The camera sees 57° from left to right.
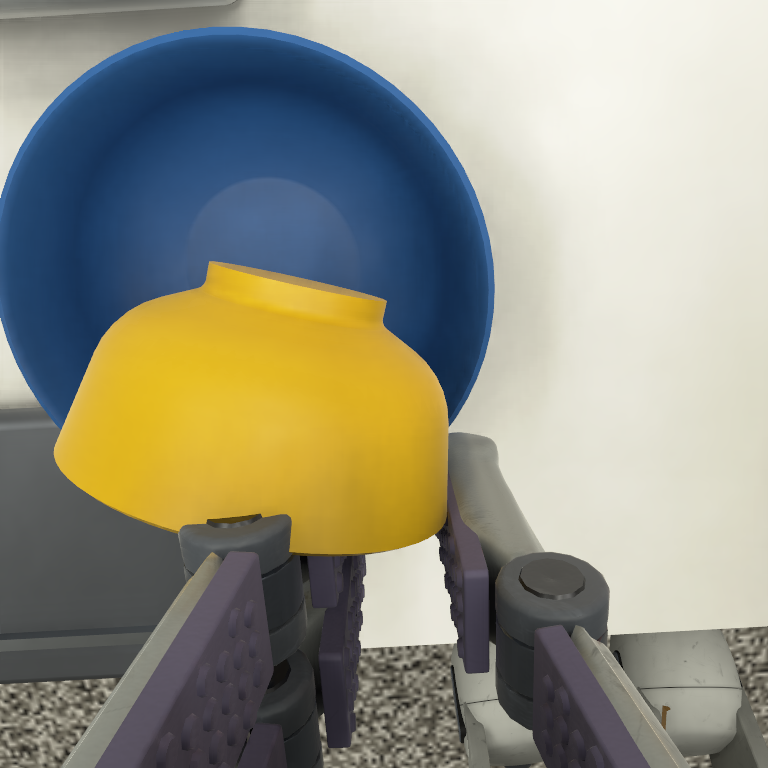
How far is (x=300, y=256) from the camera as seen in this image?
6.99 inches

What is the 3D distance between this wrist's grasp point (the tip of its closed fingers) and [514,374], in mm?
79

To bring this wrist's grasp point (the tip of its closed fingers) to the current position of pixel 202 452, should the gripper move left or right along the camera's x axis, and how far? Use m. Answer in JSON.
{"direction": "left", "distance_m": 0.025}

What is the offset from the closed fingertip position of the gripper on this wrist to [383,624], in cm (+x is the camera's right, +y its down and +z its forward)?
(-0.2, 5.1, 9.4)

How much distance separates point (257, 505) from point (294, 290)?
0.03 m

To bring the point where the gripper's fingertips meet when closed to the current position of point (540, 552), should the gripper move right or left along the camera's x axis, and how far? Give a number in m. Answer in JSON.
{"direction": "right", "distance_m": 0.020}

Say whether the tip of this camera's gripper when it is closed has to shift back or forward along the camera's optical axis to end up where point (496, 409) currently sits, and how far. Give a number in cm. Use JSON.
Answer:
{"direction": "forward", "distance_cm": 6.9}

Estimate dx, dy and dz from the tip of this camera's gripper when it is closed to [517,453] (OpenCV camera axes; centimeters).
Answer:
(3.6, -0.5, 7.4)

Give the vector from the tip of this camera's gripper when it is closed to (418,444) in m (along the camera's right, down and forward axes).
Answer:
(0.003, -0.017, -0.030)

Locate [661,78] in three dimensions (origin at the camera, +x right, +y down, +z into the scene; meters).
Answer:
(0.067, -0.074, 0.171)

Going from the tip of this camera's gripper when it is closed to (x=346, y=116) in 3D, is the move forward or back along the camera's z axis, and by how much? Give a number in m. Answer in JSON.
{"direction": "forward", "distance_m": 0.023}

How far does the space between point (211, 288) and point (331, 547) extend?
0.04 metres

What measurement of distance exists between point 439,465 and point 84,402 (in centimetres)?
5.2

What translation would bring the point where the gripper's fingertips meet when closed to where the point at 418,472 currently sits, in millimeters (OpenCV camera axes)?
(3, -12, -29)

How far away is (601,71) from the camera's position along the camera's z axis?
17.0 cm

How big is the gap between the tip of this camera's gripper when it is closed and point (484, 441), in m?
0.02

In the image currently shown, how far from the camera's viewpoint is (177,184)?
0.17m

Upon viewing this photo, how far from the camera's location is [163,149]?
16.1 centimetres

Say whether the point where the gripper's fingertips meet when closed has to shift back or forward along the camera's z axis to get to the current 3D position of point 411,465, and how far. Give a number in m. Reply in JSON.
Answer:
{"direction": "back", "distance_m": 0.031}

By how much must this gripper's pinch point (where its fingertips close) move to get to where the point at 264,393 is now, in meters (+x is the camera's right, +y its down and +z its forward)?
(-0.017, -0.024, -0.041)
